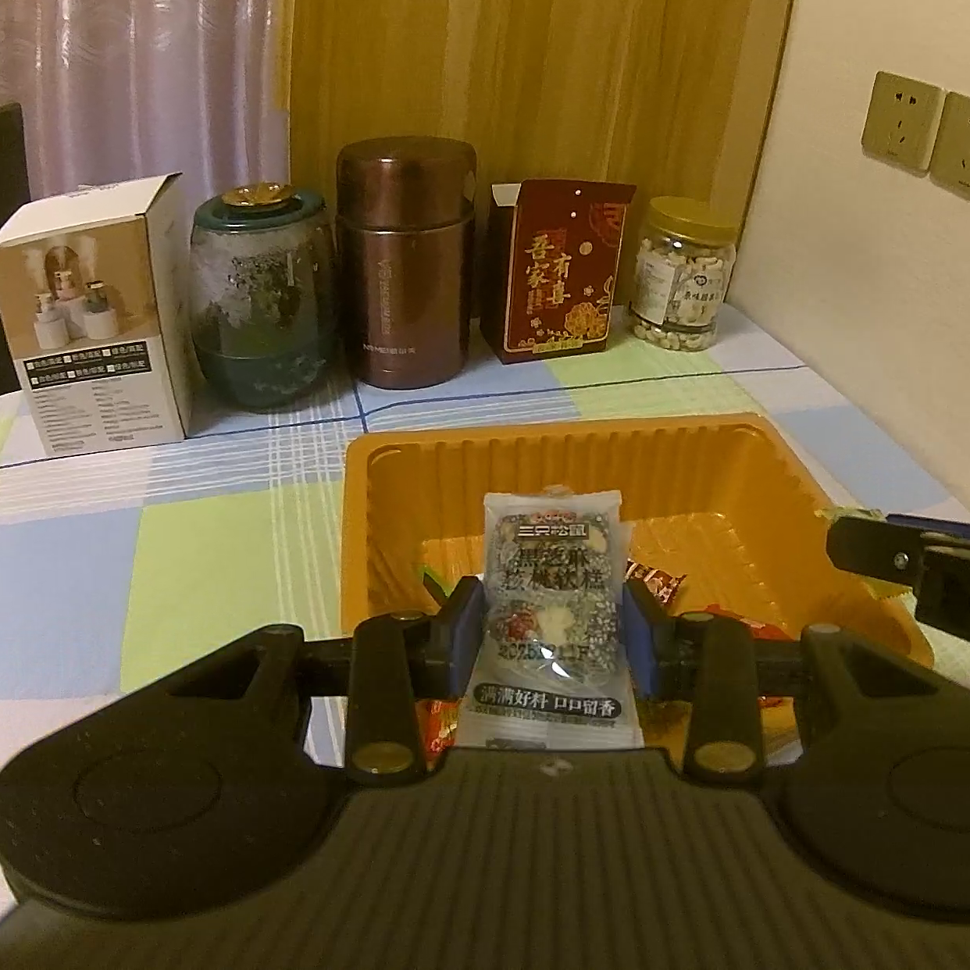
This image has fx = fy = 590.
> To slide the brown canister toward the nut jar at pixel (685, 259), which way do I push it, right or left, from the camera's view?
right
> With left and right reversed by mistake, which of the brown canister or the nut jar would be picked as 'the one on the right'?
the brown canister
